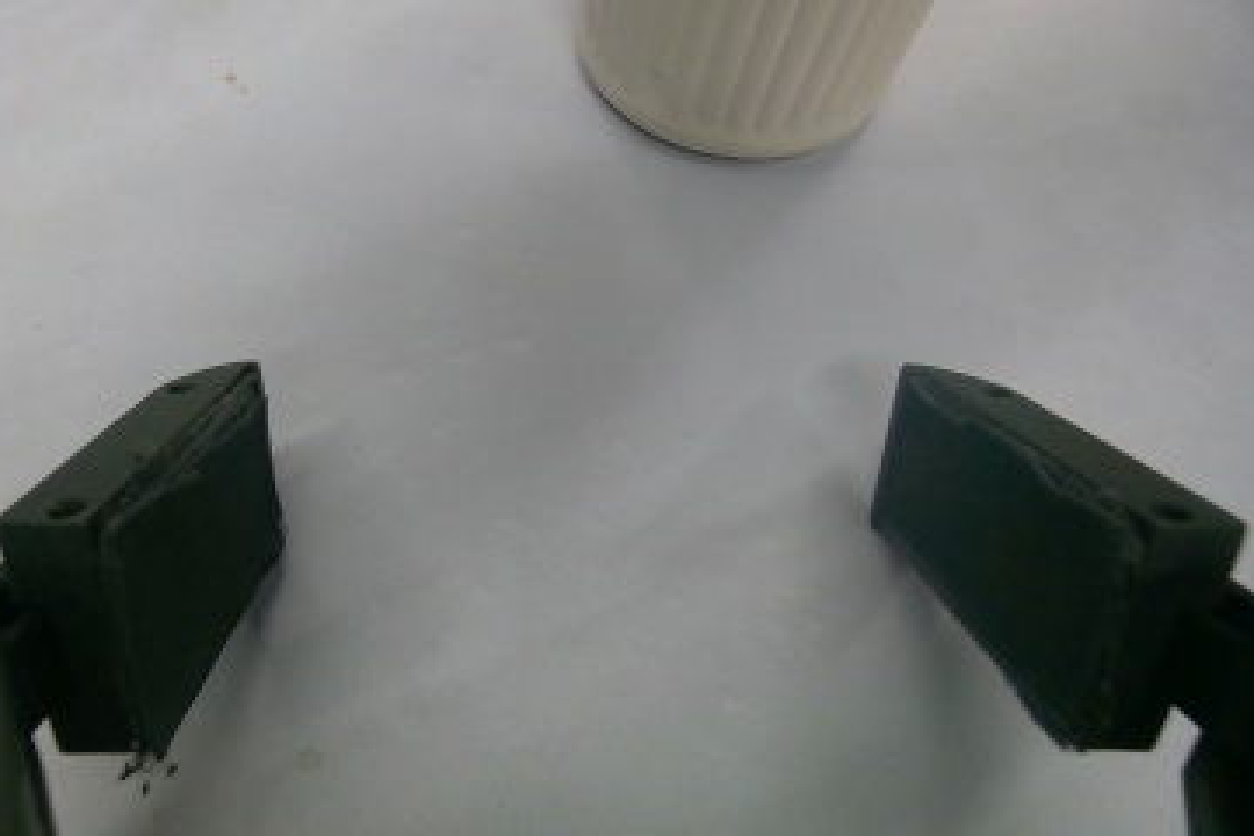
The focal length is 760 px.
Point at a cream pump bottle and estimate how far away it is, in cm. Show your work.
Position in the image: (750, 71)
Edges: (590, 80), (889, 80)
Apparent size = 889 − 590 = 299 px
Real size ≈ 5.0 cm
Depth = focal length × real size / apparent size = 760 × 5.0 / 299 = 12.7 cm
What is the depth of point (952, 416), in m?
0.071
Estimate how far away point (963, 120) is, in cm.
13.4
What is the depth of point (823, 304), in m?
0.118
